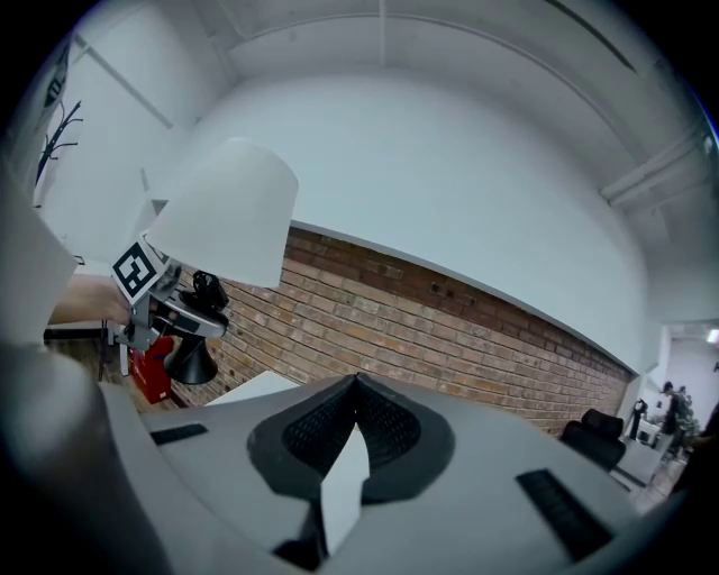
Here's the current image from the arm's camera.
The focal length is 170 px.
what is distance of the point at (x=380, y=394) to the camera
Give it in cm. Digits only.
8.1
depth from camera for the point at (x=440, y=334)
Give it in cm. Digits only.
68.2
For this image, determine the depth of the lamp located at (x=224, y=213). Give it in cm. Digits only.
15.1
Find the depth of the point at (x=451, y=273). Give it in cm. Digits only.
60.6
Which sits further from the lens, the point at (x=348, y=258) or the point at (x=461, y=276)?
point at (x=348, y=258)
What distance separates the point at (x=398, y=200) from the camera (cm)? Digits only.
59.8
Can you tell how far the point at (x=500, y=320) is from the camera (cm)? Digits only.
66.4
